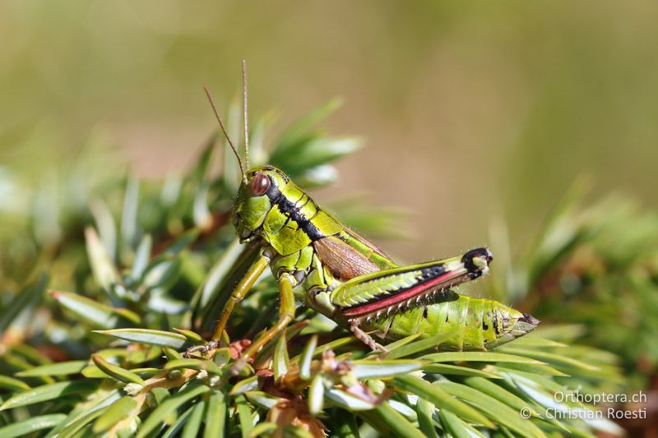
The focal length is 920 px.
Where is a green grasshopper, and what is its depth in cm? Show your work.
Location: (354, 271)
Opposite edges: (233, 217), (509, 340)
Size in the image = √((509 - 233)² + (340 - 217)²) = 302 px
Actual size ≈ 2.0 cm
Distance = focal length × actual size / size in the image = 920 × 2.0 / 302 = 6.1 cm
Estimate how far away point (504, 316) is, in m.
0.057
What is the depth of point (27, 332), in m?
0.062
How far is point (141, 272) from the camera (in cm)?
5.9
